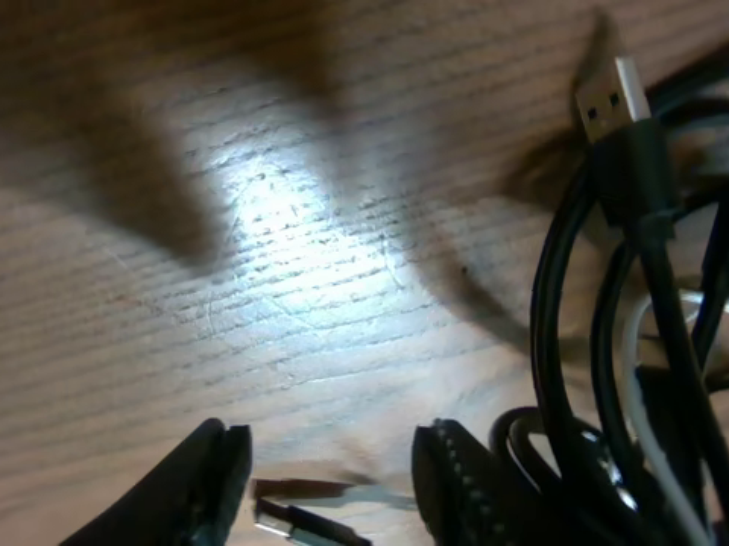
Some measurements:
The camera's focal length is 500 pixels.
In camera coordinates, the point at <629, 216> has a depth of 92 mm.
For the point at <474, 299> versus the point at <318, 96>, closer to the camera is the point at <318, 96>.
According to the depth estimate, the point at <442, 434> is 89 mm from the camera.
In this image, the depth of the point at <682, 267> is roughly 144 mm.
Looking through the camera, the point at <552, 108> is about 107 mm away.
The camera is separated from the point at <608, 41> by 101 mm.
